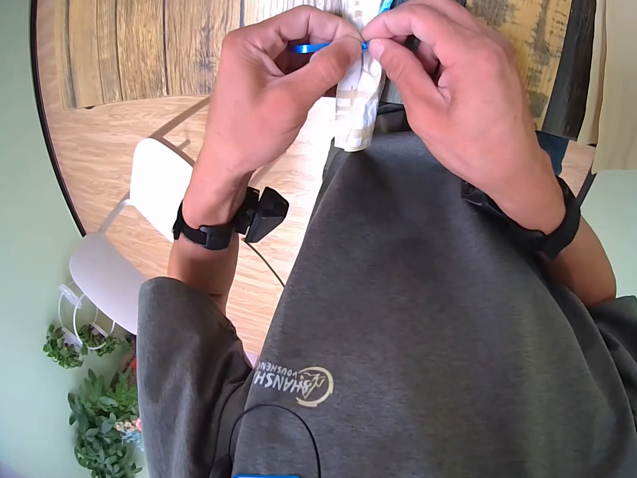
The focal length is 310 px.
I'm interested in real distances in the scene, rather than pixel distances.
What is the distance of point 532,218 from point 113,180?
2341mm

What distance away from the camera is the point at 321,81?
15.3 centimetres

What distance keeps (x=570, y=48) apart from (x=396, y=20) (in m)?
0.137

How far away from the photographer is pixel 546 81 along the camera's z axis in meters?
0.155

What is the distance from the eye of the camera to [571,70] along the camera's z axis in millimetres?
142

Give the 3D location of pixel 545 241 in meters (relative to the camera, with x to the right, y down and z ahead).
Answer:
(0.154, 0.005, 0.170)

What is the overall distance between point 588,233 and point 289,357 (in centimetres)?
26.0

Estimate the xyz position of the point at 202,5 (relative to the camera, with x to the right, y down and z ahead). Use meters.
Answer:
(-0.110, -0.186, 0.189)

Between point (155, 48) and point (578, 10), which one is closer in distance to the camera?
point (578, 10)

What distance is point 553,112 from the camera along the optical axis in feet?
0.551

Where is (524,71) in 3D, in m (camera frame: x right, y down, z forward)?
(0.141, -0.120, 0.158)

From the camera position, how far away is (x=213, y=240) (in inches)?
10.45

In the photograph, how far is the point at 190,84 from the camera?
23.8cm

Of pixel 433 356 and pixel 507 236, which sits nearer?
pixel 433 356

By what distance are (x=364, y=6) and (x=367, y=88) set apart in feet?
0.187

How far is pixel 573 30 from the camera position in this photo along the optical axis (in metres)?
0.122

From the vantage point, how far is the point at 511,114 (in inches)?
4.77

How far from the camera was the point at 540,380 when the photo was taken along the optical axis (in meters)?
0.137

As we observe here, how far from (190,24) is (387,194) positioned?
9.66 inches

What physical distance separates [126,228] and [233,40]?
273.1 cm
